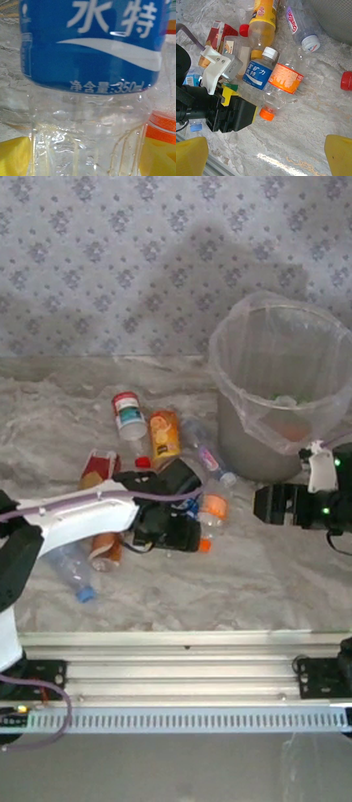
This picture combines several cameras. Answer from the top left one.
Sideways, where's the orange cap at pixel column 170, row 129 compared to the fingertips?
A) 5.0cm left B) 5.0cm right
B
